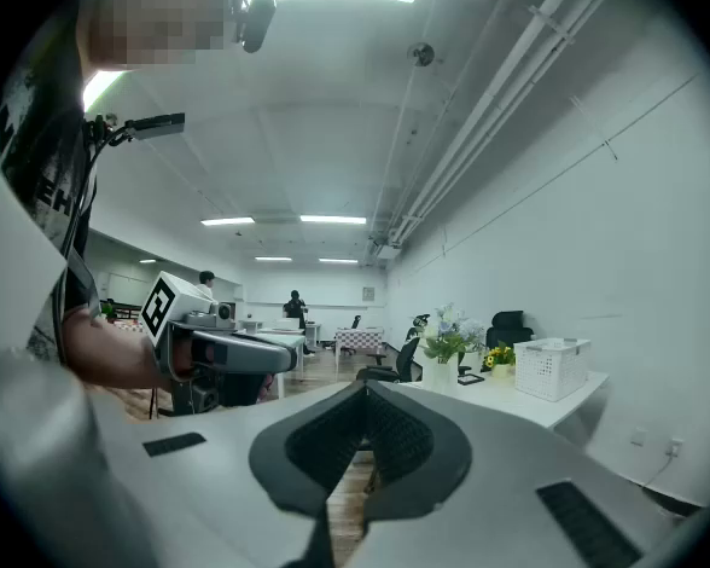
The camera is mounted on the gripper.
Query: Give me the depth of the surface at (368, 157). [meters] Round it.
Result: Close to 2.80 m.
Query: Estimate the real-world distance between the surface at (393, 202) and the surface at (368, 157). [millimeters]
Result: Roughly 1297 mm in a straight line.
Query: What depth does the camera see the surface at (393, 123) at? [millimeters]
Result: About 2134 mm from the camera.
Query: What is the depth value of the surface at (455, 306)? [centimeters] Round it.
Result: Estimated at 246 cm.
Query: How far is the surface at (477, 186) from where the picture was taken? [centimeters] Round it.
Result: I'd say 191 cm.
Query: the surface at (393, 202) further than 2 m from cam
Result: yes
